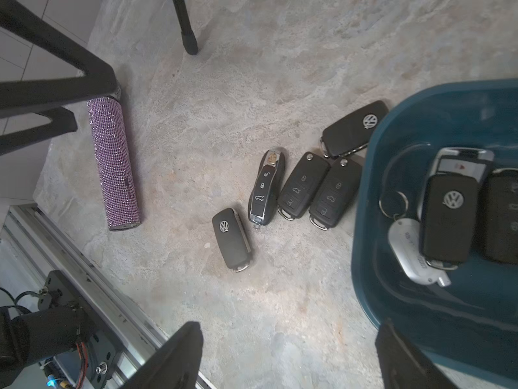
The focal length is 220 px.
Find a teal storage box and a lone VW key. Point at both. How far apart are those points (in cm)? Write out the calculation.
Teal storage box: at (372, 168), depth: about 16.0 cm
Lone VW key: at (232, 237), depth: about 25.4 cm
Difference in the image plane: about 14.1 cm
Depth difference = 25.4 - 16.0 = 9.4 cm
Total distance = sqrt(difference in the image plane^2 + depth difference^2) = sqrt(14.1^2 + 9.4^2) = 16.9 cm
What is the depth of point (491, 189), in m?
0.17
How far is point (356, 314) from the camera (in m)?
0.21
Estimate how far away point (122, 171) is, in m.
0.32
